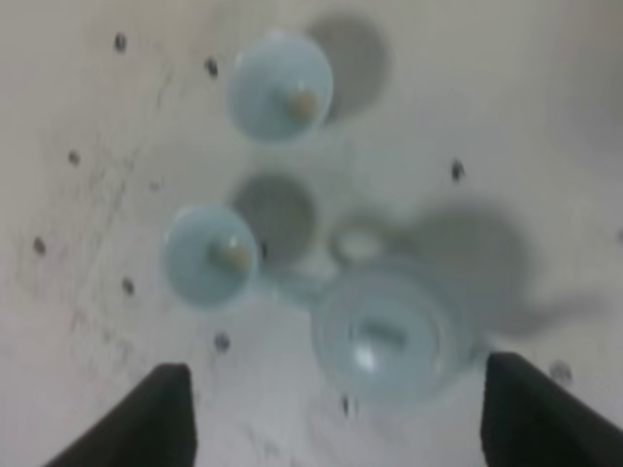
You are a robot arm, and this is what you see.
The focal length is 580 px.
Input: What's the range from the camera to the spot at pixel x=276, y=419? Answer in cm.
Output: about 33.0 centimetres
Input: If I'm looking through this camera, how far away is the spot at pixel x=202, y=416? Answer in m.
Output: about 0.345 metres
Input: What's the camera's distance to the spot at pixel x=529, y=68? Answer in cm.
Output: about 28.3 centimetres
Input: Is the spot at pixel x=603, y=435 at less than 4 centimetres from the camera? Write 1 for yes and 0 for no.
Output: 0
